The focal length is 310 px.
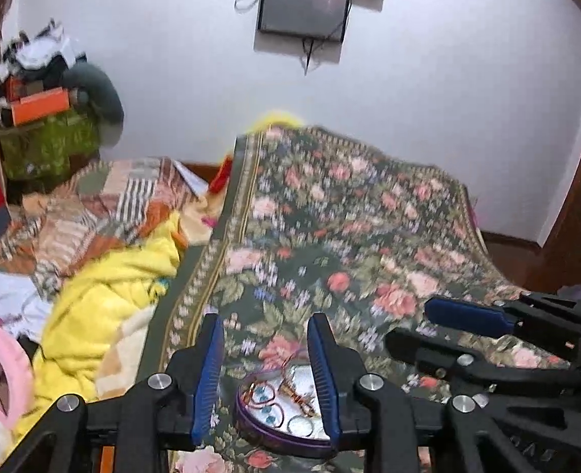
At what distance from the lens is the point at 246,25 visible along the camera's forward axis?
4.044 feet

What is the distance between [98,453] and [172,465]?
0.728 ft

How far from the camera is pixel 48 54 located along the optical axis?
2.966 ft

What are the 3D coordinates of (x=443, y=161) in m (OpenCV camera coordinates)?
(0.900, -0.440, 1.640)

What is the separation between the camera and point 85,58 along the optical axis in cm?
118.2

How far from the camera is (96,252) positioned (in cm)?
62.1

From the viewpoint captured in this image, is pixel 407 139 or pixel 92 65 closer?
pixel 92 65

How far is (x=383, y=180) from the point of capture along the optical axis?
0.828 metres

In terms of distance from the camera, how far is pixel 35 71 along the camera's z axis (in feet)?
2.913

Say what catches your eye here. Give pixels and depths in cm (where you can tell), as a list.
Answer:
- bracelet [288,388]
- yellow blanket [103,303]: 36.2 cm

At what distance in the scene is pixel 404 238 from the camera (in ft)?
1.916

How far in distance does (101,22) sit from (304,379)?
1813mm

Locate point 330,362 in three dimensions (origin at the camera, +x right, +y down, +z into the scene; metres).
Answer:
(0.012, 0.037, 0.086)

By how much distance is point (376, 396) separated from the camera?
0.070 m

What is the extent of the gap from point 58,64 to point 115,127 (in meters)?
0.549

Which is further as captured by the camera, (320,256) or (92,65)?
(92,65)

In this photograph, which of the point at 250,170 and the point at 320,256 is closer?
the point at 320,256

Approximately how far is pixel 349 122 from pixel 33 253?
147.8cm
